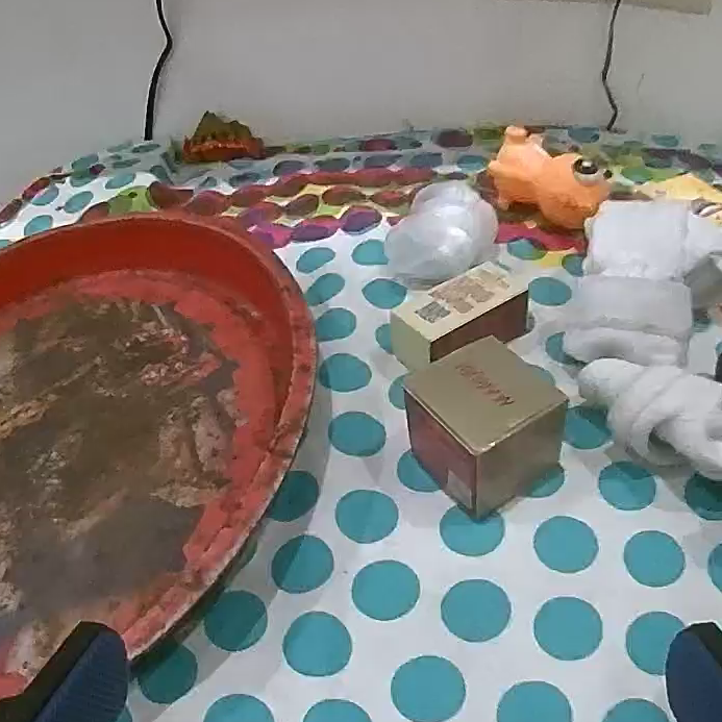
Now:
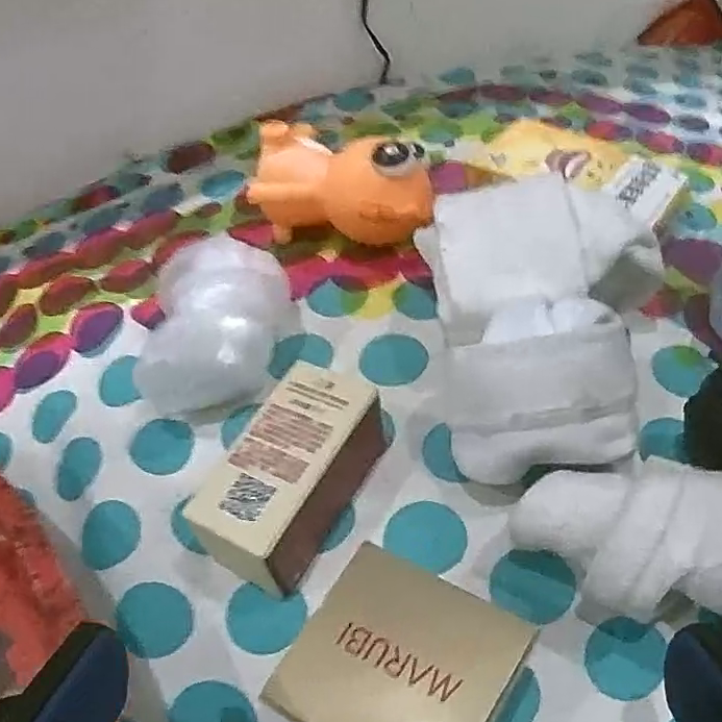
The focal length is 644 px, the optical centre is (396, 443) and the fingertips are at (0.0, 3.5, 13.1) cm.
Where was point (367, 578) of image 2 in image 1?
[484, 349]
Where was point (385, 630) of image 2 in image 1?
[485, 370]
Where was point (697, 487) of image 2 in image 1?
[694, 379]
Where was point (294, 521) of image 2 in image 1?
[454, 330]
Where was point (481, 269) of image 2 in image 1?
[614, 244]
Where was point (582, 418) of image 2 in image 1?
[642, 330]
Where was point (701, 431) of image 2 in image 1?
[721, 370]
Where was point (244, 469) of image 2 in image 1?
[435, 299]
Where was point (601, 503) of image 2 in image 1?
[630, 371]
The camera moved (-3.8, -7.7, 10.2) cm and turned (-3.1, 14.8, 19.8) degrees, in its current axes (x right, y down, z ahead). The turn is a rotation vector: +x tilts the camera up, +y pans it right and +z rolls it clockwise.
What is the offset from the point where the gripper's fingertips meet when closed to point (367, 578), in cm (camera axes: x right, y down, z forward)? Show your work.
Same point in image 1: (484, 349)
Lens distortion: small
With the camera's turn undone = (484, 349) rotated by (3.1, -14.8, -19.8) degrees = (276, 317)
Disparity in y = 317 − 578 = -261 px
Pixels from centre = 317 − 443 = -126 px
Depth = (focal length × move down − pixels from centre × move ahead) ÷ disparity = (644 × (-7.7) − (-126) × 10.2) ÷ (-261) = (-4958.8 − (-1285.2)) ÷ (-261) = -3673.6 ÷ (-261) = 14.1 cm
Right of the camera = (x − centre x) × depth ÷ focal length = (367 − 396) × 14.1 ÷ 644 = -0.6 cm
Down from the camera = (y − centre y) × depth ÷ focal length = (578 − 443) × 14.1 ÷ 644 = 3.0 cm
From the fingertips = (right, down, depth) − fingertips = (-0.6, 3.0, 14.1) − (0.0, 3.5, 13.1) = (-0.6, -0.5, 1.0) cm
Between the fingers? maybe
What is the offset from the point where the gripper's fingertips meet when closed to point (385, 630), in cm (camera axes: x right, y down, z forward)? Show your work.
Same point in image 1: (485, 370)
Lens distortion: small
With the camera's turn undone = (485, 370) rotated by (3.1, -14.8, -19.8) degrees = (284, 337)
Disparity in y = 337 − 630 = -293 px
Pixels from centre = 337 − 443 = -106 px
Depth = (focal length × move down − pixels from centre × move ahead) ÷ disparity = (644 × (-7.7) − (-106) × 10.2) ÷ (-293) = (-4958.8 − (-1081.2)) ÷ (-293) = -3877.6 ÷ (-293) = 13.2 cm
Right of the camera ≈ -0.2 cm
Down from the camera ≈ 4.0 cm
From the fingertips = (right, down, depth) − fingertips = (-0.2, 4.0, 13.2) − (0.0, 3.5, 13.1) = (-0.2, 0.5, 0.1) cm
Between the fingers? yes
